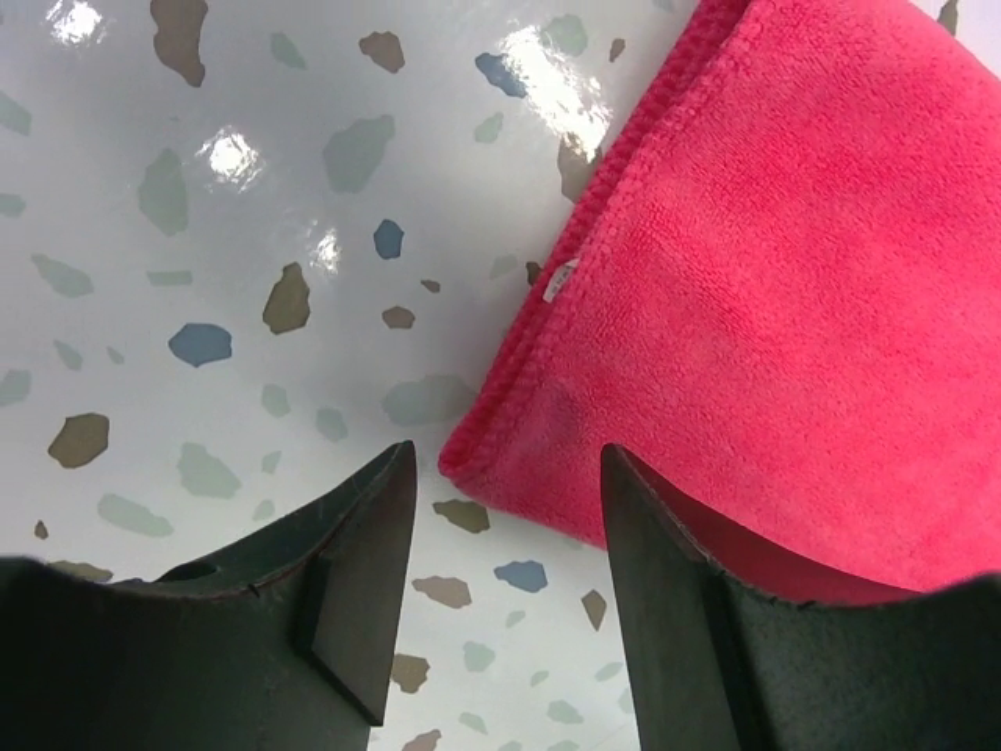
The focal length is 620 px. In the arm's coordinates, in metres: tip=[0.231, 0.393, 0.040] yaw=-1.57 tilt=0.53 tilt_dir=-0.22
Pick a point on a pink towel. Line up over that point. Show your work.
Pink towel: pixel (782, 266)
Spot straight below the gripper: (501, 433)
Offset right in the picture ≈ 0.073 m
Offset up in the picture ≈ 0.042 m
Picture right, in the arm's axes = (cos(yaw), sin(yaw)) = (cos(-1.57), sin(-1.57)) = (0.001, -1.000)
Picture up, in the arm's axes = (-sin(yaw), cos(yaw)) = (1.000, 0.001)
Move = offset right × picture right + offset up × picture up = 0.073 × (0.001, -1.000) + 0.042 × (1.000, 0.001) = (0.042, -0.073) m
New position = tip + move = (0.231, 0.393) + (0.042, -0.073) = (0.273, 0.320) m
Distance to move = √(0.042² + (-0.073)²) = 0.084 m
Lined up already (within 0.02 m)? 0.084 ≥ 0.02, so no
